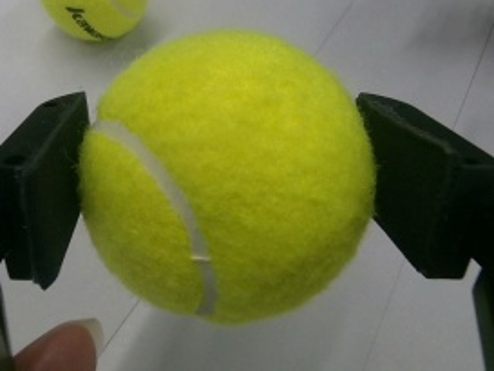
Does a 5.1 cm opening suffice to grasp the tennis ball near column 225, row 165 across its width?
no

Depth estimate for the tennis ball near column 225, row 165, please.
7.6 cm

